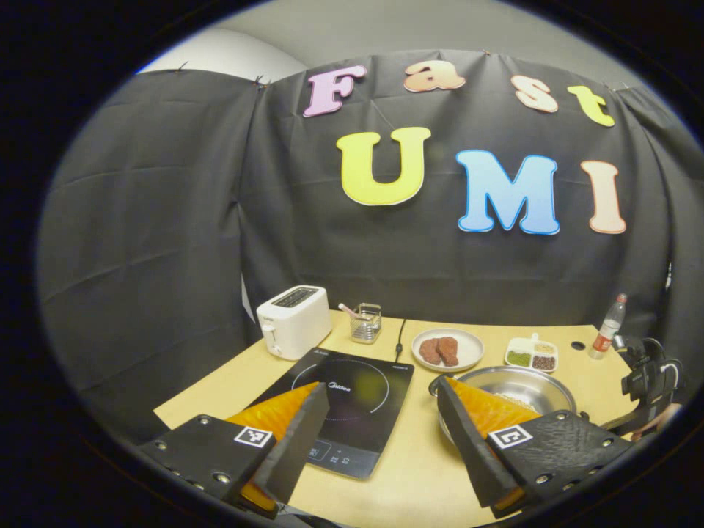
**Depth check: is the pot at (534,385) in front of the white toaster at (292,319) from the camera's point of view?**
yes

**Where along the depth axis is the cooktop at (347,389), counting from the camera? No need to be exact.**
roughly 432mm

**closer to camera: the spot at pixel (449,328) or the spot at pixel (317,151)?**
the spot at pixel (449,328)

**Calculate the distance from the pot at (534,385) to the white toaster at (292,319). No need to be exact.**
roughly 626mm

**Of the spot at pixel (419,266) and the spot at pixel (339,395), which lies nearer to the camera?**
the spot at pixel (339,395)

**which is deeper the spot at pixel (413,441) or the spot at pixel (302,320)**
the spot at pixel (302,320)

